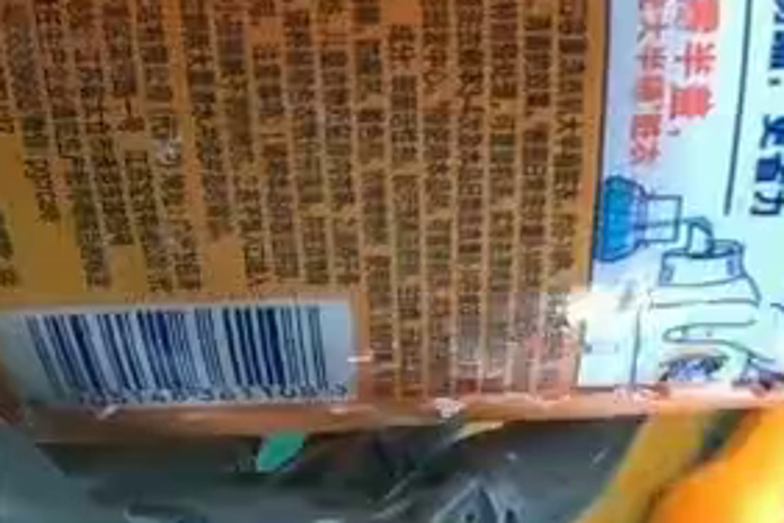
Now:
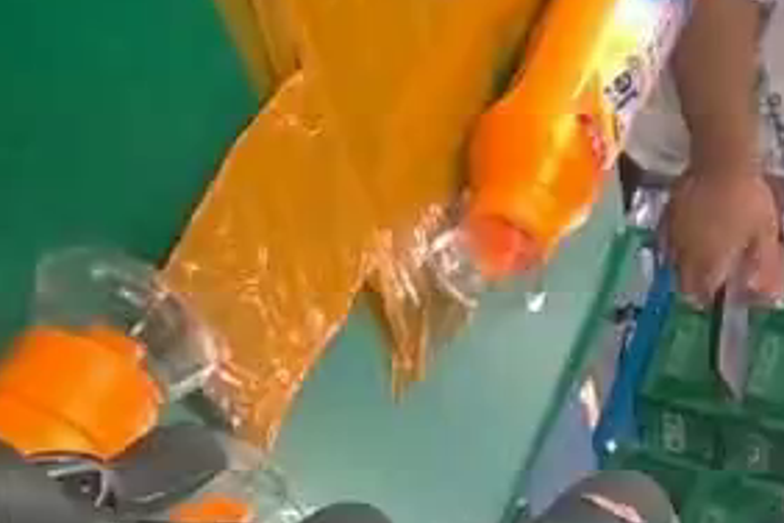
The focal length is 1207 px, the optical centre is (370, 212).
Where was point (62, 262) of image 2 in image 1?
out of view
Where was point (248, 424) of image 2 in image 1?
out of view
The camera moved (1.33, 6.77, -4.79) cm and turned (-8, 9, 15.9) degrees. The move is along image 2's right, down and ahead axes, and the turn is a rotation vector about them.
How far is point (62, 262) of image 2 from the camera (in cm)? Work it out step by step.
Match in image 1: out of view, so can't triangulate
Estimated depth ≈ 40.2 cm
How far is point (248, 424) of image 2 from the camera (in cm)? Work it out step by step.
Match in image 1: out of view, so can't triangulate
Estimated depth ≈ 51.2 cm
